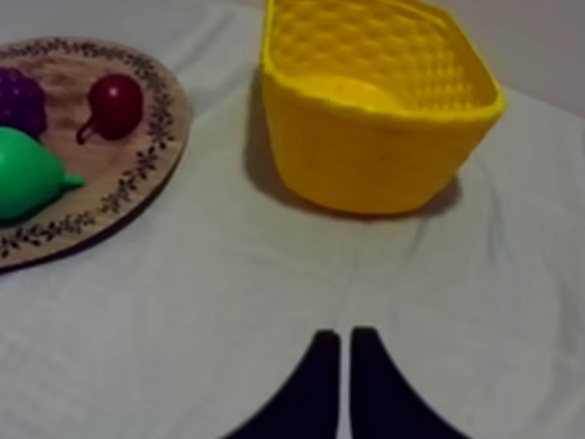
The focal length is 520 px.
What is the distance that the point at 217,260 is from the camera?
1.117ft

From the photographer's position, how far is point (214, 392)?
0.275m

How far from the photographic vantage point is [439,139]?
1.069ft

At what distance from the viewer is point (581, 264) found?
0.393 m

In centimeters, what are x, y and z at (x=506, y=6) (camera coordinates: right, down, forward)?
(24.4, -25.4, 53.7)

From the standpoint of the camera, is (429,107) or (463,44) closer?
(463,44)

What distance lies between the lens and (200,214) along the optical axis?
36.6cm

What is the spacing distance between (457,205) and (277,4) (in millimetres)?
234

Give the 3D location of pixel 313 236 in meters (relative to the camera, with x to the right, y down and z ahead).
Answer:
(0.015, 0.012, 0.369)

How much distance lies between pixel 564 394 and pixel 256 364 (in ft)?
0.673

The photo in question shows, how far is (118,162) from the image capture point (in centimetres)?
37.9

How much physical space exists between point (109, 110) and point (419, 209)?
259 millimetres

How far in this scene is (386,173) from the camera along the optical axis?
1.143 feet

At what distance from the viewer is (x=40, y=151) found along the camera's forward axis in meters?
0.326

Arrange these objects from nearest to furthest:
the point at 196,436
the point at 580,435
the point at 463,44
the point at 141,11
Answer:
the point at 196,436 → the point at 580,435 → the point at 463,44 → the point at 141,11

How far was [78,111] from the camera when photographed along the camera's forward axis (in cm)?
42.6

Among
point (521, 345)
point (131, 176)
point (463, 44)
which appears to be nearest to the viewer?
point (521, 345)

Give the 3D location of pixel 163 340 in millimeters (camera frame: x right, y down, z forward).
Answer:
(-76, 70, 293)

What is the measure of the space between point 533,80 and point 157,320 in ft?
1.719

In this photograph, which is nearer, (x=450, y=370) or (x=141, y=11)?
(x=450, y=370)

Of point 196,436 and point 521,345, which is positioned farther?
point 521,345

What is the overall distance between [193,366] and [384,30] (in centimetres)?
36.6
